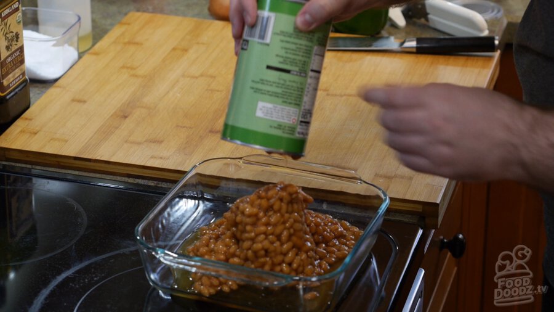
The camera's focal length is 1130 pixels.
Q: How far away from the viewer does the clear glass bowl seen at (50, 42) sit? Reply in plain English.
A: About 1.29m.
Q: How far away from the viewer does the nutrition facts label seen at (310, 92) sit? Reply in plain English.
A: About 0.91m.
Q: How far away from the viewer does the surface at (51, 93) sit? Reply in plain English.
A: About 1.26m.
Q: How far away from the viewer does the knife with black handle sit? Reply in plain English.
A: About 1.37m.
